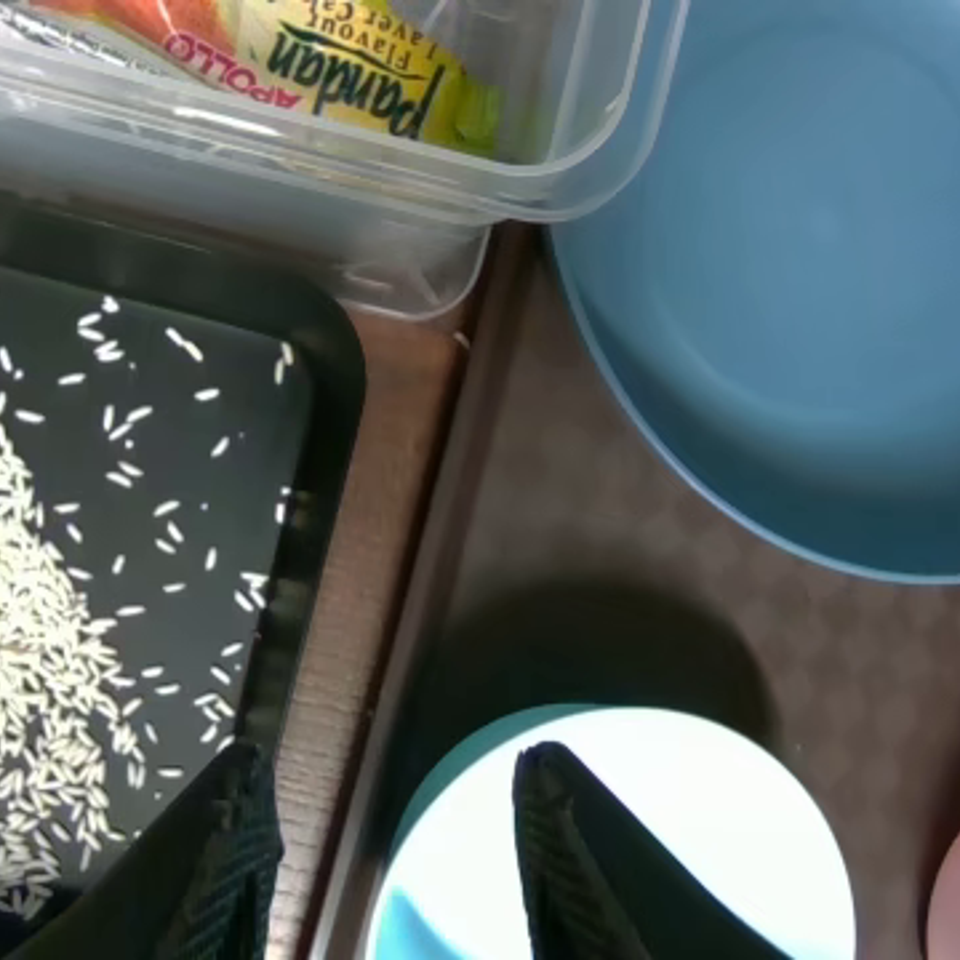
1. Operator check: the black tray at pixel x=196, y=294 left or right of TCP? Use a full sentence.
Horizontally, the black tray at pixel x=196, y=294 is offset from the gripper to the left.
2. How far is it, along the gripper's heading, from the fingertips to the black tray at pixel x=196, y=294? Use a full sentence.
To be level with the black tray at pixel x=196, y=294, the gripper must still advance 6.0 inches.
